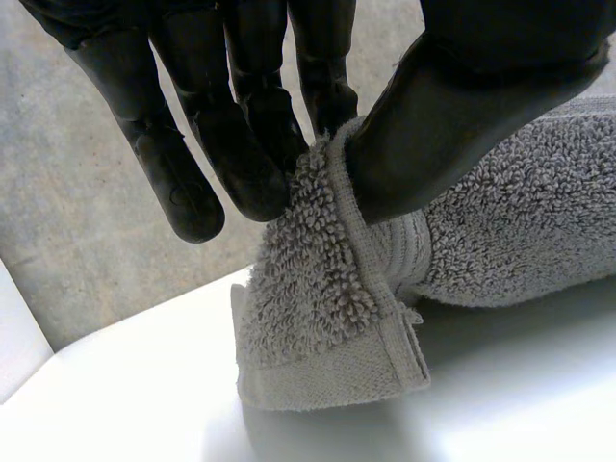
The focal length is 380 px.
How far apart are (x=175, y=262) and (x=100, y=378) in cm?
22.8

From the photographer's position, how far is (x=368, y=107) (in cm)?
62.4

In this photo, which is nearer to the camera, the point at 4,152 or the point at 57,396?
the point at 57,396

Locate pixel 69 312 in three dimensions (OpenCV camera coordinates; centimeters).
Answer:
(-35.9, 11.7, 56.2)

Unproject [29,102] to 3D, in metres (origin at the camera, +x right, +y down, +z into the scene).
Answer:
(-0.387, -0.182, 0.518)

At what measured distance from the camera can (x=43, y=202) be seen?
53.7 cm

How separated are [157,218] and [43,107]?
21.4 centimetres

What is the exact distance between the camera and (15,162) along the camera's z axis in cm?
52.3

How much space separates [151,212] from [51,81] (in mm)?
221

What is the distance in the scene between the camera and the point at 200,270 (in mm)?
596

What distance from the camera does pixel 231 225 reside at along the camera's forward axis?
598 mm

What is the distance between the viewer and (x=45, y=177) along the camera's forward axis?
1.750ft

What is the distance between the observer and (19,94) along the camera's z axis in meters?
0.514

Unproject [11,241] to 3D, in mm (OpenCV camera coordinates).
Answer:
(-425, 10, 534)

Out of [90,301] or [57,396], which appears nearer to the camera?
[57,396]

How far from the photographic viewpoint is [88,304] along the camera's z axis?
56.6cm

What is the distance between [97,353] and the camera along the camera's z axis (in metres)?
0.464

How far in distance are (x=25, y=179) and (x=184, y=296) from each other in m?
0.276

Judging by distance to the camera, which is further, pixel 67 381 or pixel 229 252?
pixel 229 252

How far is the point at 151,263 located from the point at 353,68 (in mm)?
445

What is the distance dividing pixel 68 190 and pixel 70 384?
280 millimetres
